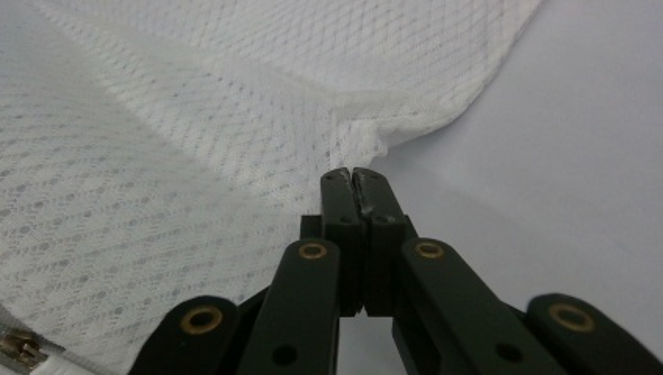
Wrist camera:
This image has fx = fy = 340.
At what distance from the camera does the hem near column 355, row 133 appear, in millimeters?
118 mm.
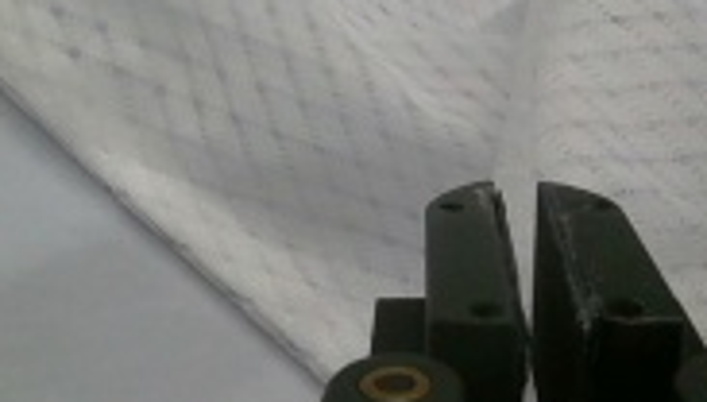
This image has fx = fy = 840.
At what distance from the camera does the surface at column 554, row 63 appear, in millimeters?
166 mm.
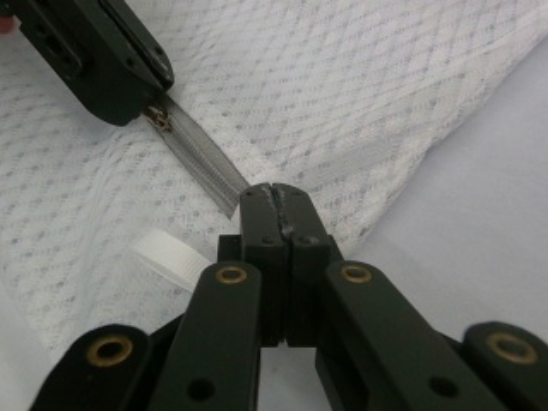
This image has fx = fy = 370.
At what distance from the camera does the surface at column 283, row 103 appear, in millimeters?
140 mm.
